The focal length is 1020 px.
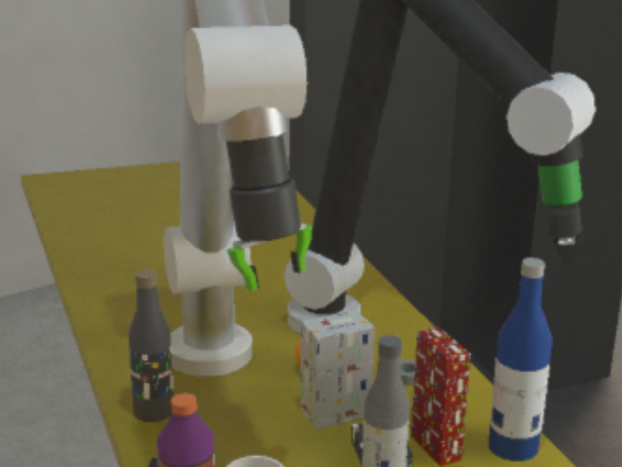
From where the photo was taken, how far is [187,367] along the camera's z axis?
1671mm

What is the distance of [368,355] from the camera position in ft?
5.00

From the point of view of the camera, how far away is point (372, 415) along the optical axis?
1328 millimetres

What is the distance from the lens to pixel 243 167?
3.941 feet

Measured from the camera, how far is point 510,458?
1.45 metres

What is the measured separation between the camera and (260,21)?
1.22m

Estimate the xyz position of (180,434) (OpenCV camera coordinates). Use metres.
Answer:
(-0.158, 0.245, 1.264)

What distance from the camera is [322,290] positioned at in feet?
5.79

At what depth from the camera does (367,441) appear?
1351mm

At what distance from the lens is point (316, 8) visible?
114.19 inches
